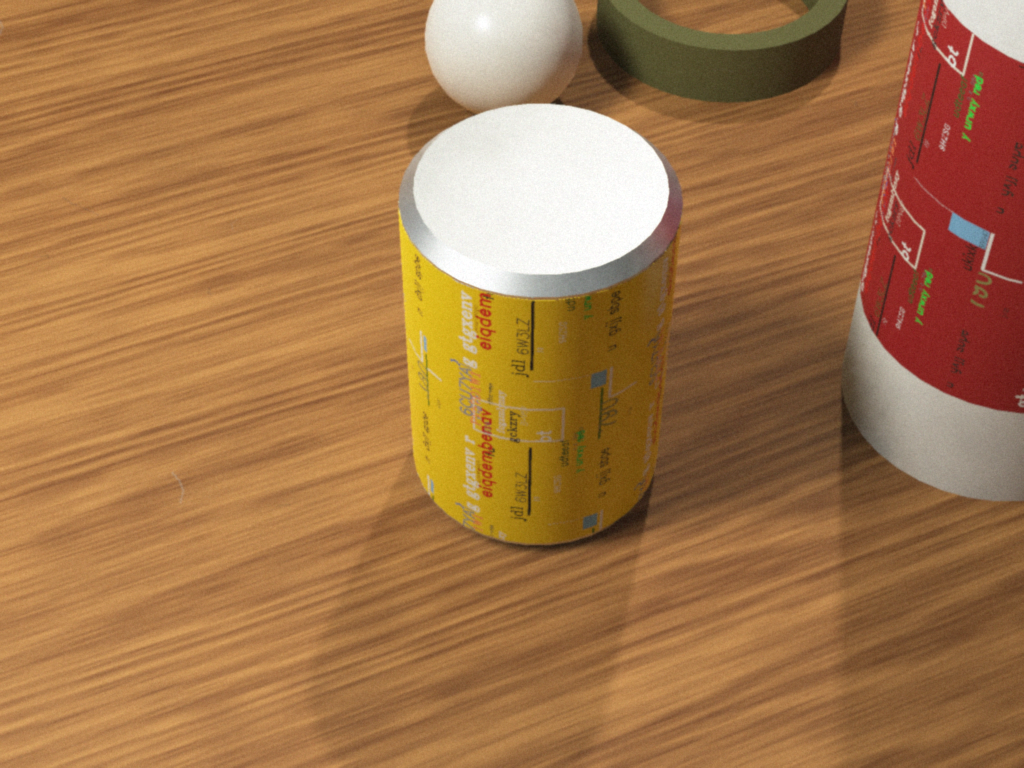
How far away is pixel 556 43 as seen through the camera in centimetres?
60.1

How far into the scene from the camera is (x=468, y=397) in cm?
46.1

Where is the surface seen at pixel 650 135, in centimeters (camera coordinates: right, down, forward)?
(5.0, -9.1, 63.0)

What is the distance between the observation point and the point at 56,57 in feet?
2.16

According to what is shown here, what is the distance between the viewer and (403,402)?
0.54m

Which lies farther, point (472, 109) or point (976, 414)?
point (472, 109)

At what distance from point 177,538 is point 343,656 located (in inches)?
2.58

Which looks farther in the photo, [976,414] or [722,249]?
[722,249]

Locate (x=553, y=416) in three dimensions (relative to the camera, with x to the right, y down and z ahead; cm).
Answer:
(1.1, 0.9, 45.9)

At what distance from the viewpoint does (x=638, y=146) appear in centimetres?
45.7

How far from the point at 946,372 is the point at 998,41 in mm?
110

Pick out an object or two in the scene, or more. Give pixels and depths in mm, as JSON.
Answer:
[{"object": "can", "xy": [538, 318], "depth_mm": 431}]

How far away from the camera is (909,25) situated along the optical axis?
0.68m

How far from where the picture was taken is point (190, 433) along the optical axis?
53.4 cm

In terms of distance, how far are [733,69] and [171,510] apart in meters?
0.27

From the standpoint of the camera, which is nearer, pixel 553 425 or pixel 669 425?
pixel 553 425

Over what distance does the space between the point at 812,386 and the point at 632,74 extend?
165 mm

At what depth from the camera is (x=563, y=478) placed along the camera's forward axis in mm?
479
